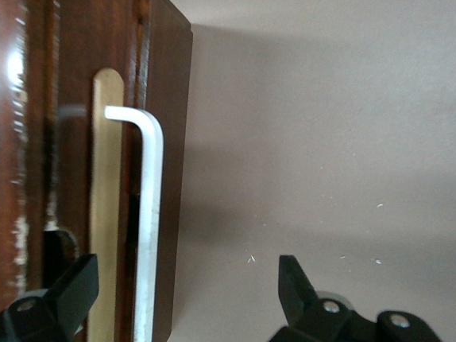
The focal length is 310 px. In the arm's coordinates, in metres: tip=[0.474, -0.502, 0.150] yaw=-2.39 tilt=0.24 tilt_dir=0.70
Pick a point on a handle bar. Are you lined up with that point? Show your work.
Handle bar: pixel (150, 215)
Spot straight below the gripper: (234, 202)
Error right in the image: about -0.022 m
Error up in the image: about 0.029 m (measured in the arm's xy plane; from this camera angle, the point appears below the landing spot)
Image right, in the arm's axes = (cos(yaw), sin(yaw)) = (cos(-2.39), sin(-2.39)) = (-0.731, -0.683)
Image up, in the arm's axes = (-sin(yaw), cos(yaw)) = (0.683, -0.731)
Move = error right * image right + error up * image up = -0.022 * (-0.731, -0.683) + 0.029 * (0.683, -0.731) = (0.036, -0.006) m
New position = tip + move = (0.474, -0.502) + (0.036, -0.006) = (0.510, -0.508) m
Distance to move = sqrt(0.036^2 + (-0.006)^2) = 0.036 m
Lined up (within 0.02 m)? 0.036 >= 0.02, so no
